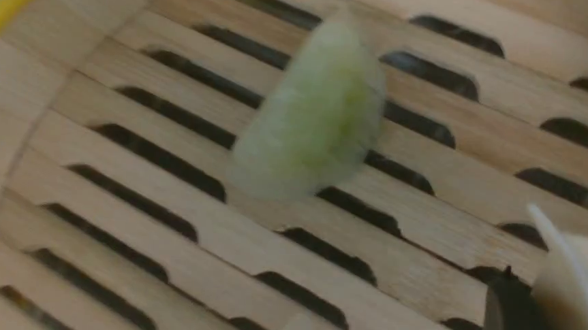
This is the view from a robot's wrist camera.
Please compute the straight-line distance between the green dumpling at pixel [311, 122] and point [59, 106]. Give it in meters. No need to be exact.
0.09 m
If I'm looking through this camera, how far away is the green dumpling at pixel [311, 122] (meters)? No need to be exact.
0.18 m
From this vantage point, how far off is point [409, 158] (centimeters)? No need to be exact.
17 cm
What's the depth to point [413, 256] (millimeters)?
165 mm
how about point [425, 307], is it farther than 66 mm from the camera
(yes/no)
yes
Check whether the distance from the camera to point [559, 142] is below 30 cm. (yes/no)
yes
